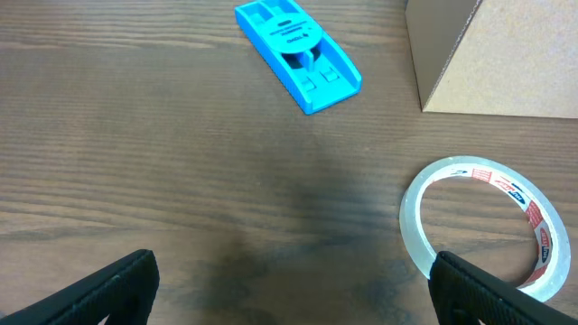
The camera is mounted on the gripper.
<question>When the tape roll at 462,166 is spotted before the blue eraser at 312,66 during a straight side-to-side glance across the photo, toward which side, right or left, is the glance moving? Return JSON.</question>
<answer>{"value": "left"}</answer>
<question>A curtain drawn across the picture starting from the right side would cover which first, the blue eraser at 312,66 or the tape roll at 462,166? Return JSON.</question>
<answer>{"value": "the tape roll"}</answer>
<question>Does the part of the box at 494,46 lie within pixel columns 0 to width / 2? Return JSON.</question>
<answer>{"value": "no"}</answer>
